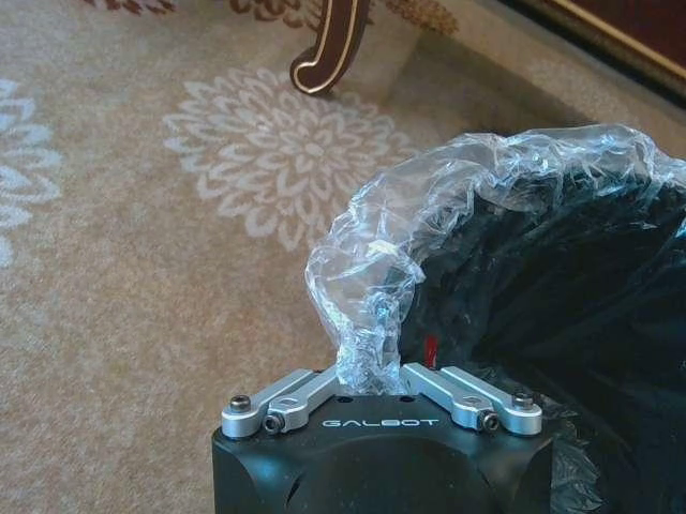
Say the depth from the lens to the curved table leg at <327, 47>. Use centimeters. 71.7
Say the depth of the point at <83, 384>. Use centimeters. 38.7
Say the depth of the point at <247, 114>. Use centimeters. 69.2
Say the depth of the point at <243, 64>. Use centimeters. 76.8
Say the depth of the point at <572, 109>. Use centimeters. 123.8
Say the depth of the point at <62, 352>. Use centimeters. 39.5
